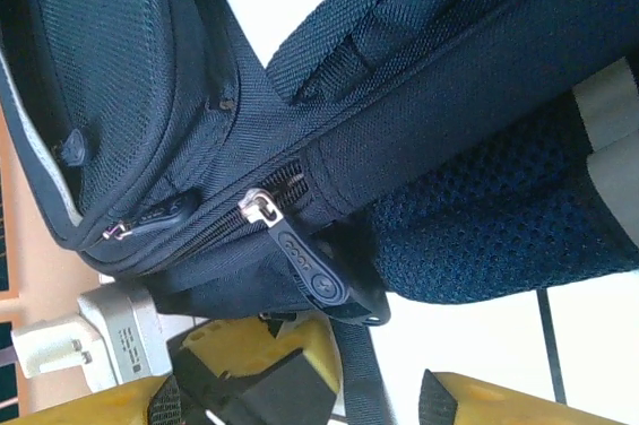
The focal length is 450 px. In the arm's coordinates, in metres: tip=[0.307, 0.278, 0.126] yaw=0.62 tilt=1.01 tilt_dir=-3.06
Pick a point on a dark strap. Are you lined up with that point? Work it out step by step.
Dark strap: at (363, 421)
Spot straight below the gripper: (552, 321)
Gap right in the image ≈ -0.091 m
Gap up in the image ≈ -0.066 m
Image right, in the arm's axes = (cos(yaw), sin(yaw)) = (cos(0.62), sin(0.62)) = (0.814, 0.581)
Image up, in the arm's axes = (-sin(yaw), cos(yaw)) = (-0.581, 0.814)
Move = gap right * image right + gap up * image up = -0.091 * (0.814, 0.581) + (-0.066) * (-0.581, 0.814) = (-0.036, -0.107) m
Goal = tip + move = (0.307, 0.278) + (-0.036, -0.107) = (0.271, 0.171) m
Length of the move = sqrt((-0.036)^2 + (-0.107)^2) = 0.113 m
Lined up (within 0.02 m)? 0.113 >= 0.02, so no
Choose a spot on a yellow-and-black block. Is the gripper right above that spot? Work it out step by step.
Yellow-and-black block: at (256, 364)
Spot straight below the gripper: (552, 321)
Gap right in the image ≈ -0.116 m
Gap up in the image ≈ -0.032 m
Image right, in the arm's axes = (cos(yaw), sin(yaw)) = (cos(0.62), sin(0.62)) = (0.814, 0.581)
Image up, in the arm's axes = (-sin(yaw), cos(yaw)) = (-0.581, 0.814)
Move = gap right * image right + gap up * image up = -0.116 * (0.814, 0.581) + (-0.032) * (-0.581, 0.814) = (-0.076, -0.093) m
Goal = tip + move = (0.307, 0.278) + (-0.076, -0.093) = (0.231, 0.185) m
Length of the move = sqrt((-0.076)^2 + (-0.093)^2) = 0.120 m
Lined up (within 0.02 m)? 0.120 >= 0.02, so no
